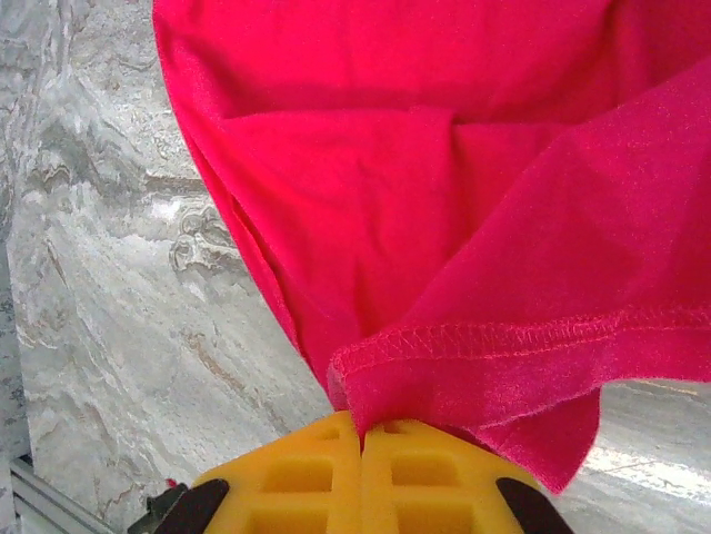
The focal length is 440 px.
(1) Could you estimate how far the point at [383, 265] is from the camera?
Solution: 21.0 centimeters.
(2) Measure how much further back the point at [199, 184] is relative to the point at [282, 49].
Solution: 5.7 centimeters.
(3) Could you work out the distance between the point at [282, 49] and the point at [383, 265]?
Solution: 13.0 centimeters.
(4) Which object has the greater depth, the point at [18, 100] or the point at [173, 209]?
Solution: The point at [18, 100].
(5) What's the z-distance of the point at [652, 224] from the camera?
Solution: 12.6 centimeters.
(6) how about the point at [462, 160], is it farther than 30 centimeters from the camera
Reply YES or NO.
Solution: NO.
